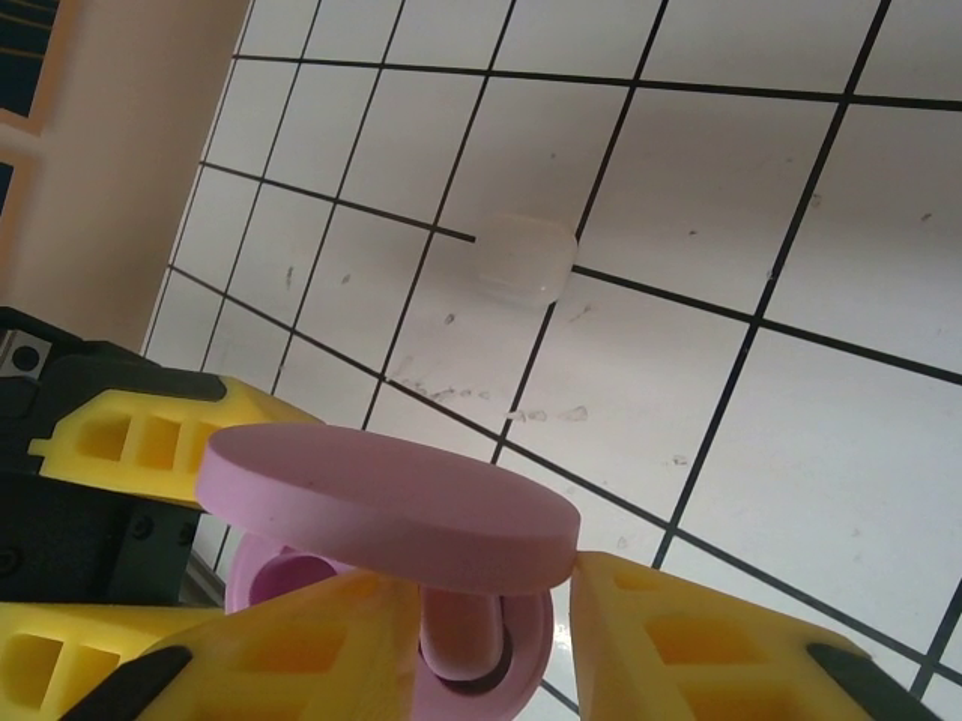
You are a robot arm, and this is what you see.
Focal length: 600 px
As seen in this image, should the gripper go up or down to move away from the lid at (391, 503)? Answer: down
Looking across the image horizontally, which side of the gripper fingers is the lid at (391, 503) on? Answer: left
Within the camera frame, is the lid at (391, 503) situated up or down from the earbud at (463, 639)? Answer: up
